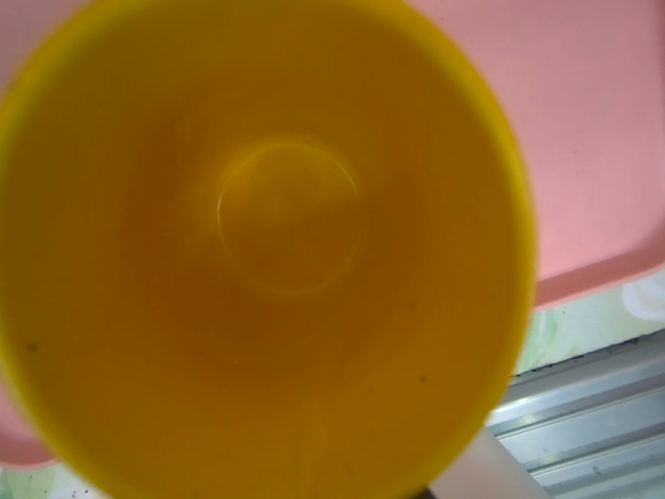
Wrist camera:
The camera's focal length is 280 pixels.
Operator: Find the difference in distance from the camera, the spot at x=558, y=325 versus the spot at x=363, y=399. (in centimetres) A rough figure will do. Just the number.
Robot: 10
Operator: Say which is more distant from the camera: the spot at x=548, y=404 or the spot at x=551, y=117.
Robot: spot at x=548, y=404
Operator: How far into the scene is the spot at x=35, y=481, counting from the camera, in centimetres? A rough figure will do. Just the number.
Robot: 15
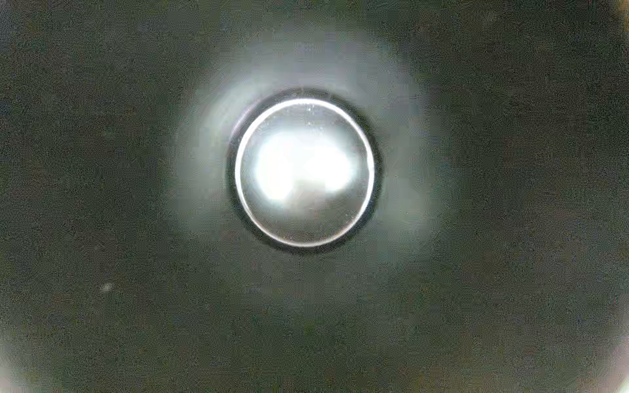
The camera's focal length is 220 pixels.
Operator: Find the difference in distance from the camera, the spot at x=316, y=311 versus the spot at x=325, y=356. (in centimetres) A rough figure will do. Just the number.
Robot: 5
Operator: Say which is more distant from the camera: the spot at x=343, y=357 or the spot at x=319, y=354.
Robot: spot at x=343, y=357
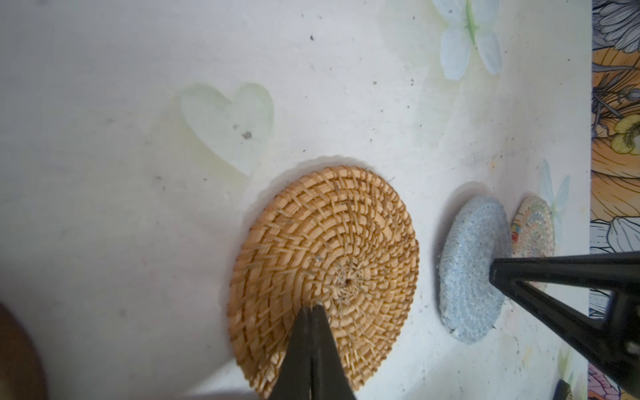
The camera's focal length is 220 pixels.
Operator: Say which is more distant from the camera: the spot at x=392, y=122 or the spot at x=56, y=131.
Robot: spot at x=392, y=122
